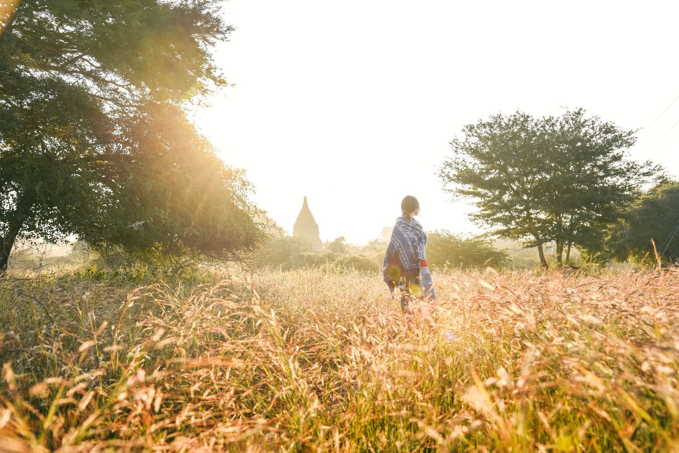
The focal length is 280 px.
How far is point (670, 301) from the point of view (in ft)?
7.14

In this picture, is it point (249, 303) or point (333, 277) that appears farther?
point (333, 277)

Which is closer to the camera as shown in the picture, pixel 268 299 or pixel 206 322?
pixel 206 322

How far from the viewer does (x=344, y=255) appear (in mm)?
14680

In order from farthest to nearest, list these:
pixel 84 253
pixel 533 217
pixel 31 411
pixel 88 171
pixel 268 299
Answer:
pixel 533 217 → pixel 84 253 → pixel 88 171 → pixel 268 299 → pixel 31 411

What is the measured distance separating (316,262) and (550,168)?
41.4 feet

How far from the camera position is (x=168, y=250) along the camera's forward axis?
728 cm

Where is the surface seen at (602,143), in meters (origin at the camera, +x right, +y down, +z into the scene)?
(12.78, -4.04, 13.40)

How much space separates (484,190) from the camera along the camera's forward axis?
1533cm

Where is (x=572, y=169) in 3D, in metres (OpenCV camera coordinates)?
(11.45, -2.78, 13.55)

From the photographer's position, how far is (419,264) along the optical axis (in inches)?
158

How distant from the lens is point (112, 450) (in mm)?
1203

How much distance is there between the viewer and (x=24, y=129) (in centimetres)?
523

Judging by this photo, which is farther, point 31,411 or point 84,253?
point 84,253

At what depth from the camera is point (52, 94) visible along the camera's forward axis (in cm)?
544

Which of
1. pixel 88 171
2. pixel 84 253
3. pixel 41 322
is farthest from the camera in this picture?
pixel 84 253

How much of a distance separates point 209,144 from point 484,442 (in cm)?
822

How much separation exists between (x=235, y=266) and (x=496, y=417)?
9.98 m

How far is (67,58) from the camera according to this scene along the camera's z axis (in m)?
6.59

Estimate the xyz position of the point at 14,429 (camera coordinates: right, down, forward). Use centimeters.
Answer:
(-160, 100, 136)

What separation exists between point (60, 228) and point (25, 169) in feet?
3.90

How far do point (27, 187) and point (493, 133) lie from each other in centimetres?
1790

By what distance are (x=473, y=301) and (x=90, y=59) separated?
9.86 metres
